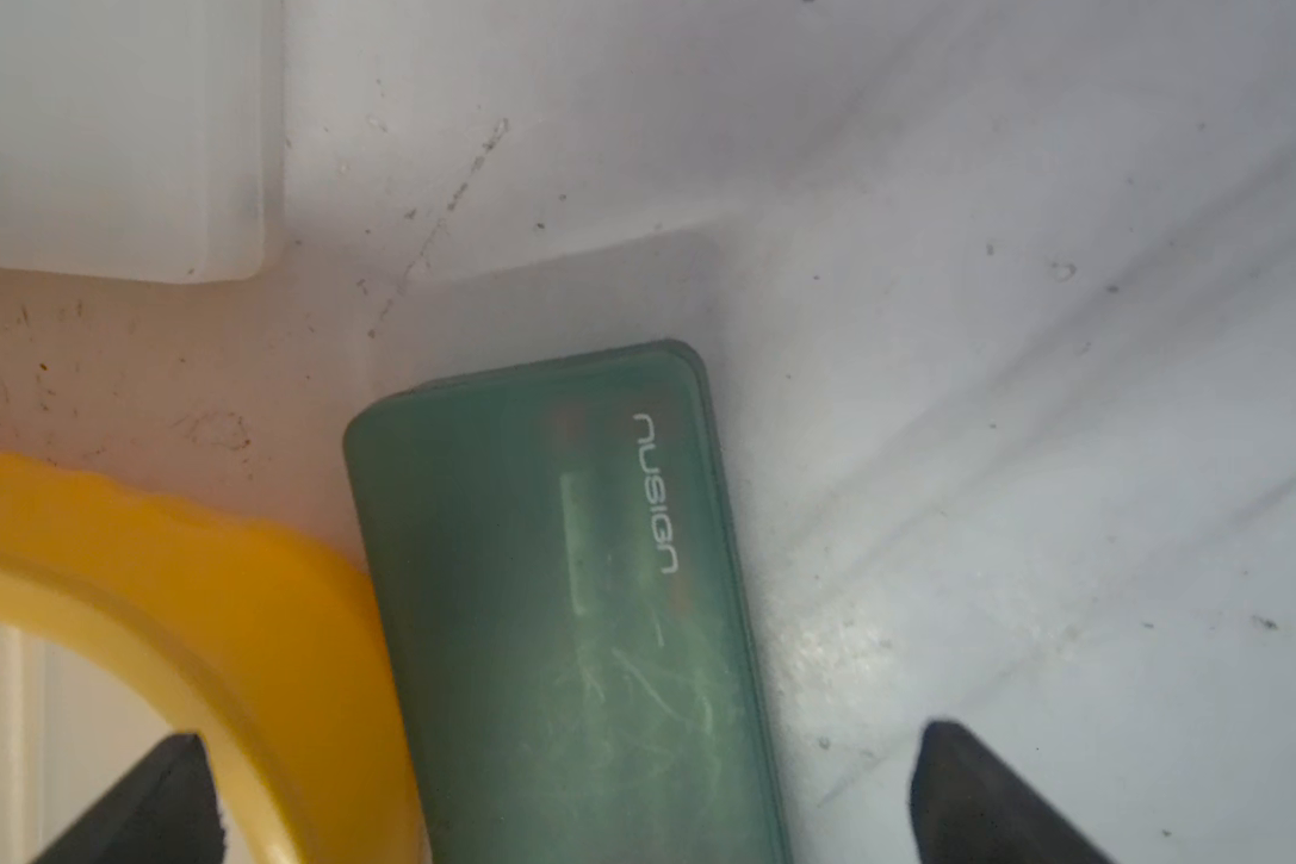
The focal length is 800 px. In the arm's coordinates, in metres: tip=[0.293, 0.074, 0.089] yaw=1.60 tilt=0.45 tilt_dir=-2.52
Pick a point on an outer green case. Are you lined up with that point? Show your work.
Outer green case: pixel (538, 484)
Spot straight below the gripper: (628, 595)
Error right in the image ~ -0.016 m
Error up in the image ~ 0.017 m
Image right, in the arm's axes = (cos(yaw), sin(yaw)) = (cos(1.60), sin(1.60)) = (-0.029, 1.000)
Image up, in the arm's axes = (-sin(yaw), cos(yaw)) = (-1.000, -0.029)
Move = error right * image right + error up * image up = -0.016 * (-0.029, 1.000) + 0.017 * (-1.000, -0.029) = (-0.017, -0.016) m
Target = tip + move = (0.293, 0.074) + (-0.017, -0.016) = (0.276, 0.058) m
Distance to move = sqrt((-0.017)**2 + (-0.016)**2) = 0.023 m
Lined up (within 0.02 m)? 0.023 >= 0.02, so no
